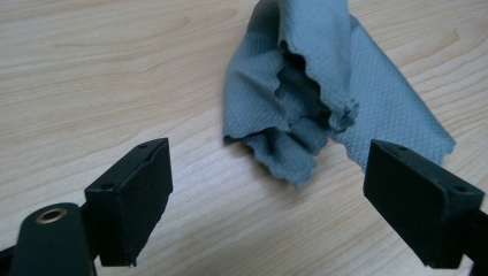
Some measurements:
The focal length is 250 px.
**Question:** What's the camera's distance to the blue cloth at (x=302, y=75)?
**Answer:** 13.3cm

